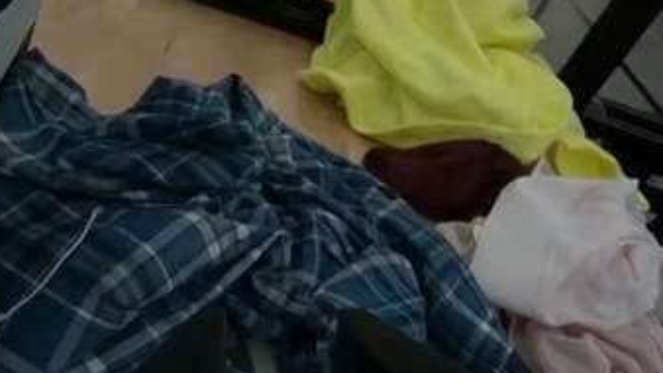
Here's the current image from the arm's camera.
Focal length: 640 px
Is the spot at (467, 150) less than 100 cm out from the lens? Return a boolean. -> True
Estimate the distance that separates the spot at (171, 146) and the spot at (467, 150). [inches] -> Around 11.8 in.
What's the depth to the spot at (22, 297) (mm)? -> Looks like 226 mm.
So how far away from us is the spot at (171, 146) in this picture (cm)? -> Close to 27.6 cm.
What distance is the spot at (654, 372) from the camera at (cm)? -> 37.0 cm.
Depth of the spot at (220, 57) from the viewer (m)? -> Maybe 0.587 m.
